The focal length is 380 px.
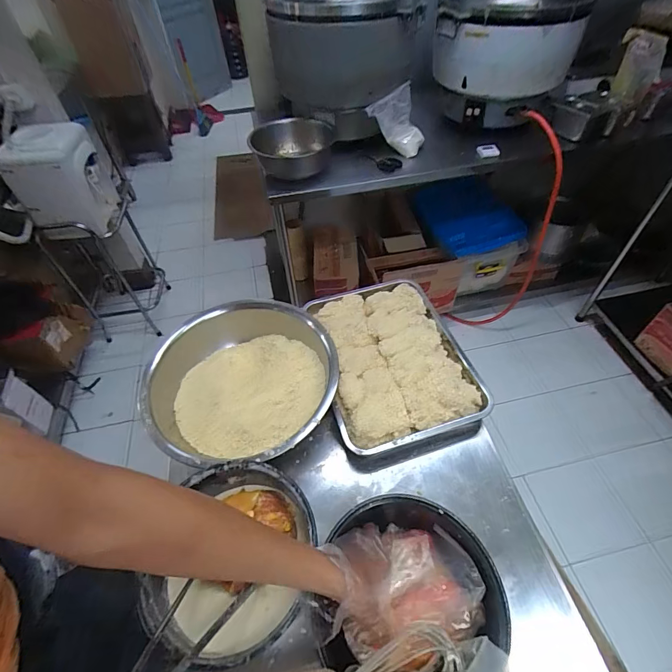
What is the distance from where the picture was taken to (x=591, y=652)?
507 millimetres

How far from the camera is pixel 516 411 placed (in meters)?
1.518

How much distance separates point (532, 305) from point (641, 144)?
751 millimetres

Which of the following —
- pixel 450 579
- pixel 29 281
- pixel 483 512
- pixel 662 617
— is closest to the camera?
pixel 450 579

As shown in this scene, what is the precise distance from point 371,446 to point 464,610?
0.849 feet

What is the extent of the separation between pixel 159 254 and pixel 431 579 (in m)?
2.223

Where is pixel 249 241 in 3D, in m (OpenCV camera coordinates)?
(-0.508, -0.557, 2.233)

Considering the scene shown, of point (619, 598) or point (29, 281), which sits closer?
point (619, 598)

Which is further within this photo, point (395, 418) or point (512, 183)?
point (512, 183)

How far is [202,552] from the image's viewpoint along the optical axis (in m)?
0.335

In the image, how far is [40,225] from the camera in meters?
1.464

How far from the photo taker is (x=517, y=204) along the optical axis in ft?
4.939

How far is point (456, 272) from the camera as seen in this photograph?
1646 millimetres

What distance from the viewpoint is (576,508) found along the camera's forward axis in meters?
1.300

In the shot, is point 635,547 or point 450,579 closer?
point 450,579

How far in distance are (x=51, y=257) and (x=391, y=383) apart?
5.165 feet

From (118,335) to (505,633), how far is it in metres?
1.930

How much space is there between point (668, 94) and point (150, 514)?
1.969m

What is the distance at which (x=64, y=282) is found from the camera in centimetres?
159.0

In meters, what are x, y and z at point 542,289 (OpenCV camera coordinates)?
(1.042, -0.233, 1.906)

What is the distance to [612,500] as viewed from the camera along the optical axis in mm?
1322

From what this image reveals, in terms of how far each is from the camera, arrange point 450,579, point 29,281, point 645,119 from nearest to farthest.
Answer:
point 450,579, point 645,119, point 29,281

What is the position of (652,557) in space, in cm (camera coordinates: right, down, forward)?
(100.4, 70.0, 119.9)
